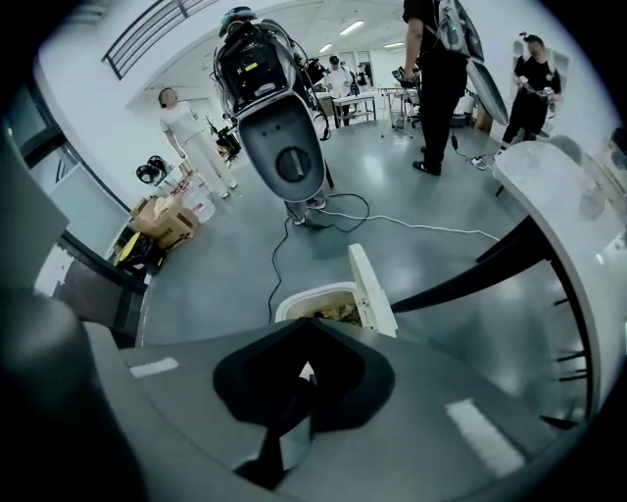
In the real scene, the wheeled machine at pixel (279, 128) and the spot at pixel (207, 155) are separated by 1.77 metres, point to point.
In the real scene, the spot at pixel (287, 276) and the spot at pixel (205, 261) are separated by 0.97 metres, point to point.
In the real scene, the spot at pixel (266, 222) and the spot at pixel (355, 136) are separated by 1.79 metres, point to point.
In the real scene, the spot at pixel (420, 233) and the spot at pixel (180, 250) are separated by 2.52 metres, point to point.
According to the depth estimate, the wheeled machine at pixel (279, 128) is 0.56 metres from the camera.
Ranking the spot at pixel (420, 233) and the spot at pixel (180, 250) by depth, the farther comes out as the spot at pixel (180, 250).
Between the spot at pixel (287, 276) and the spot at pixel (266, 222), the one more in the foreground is the spot at pixel (287, 276).
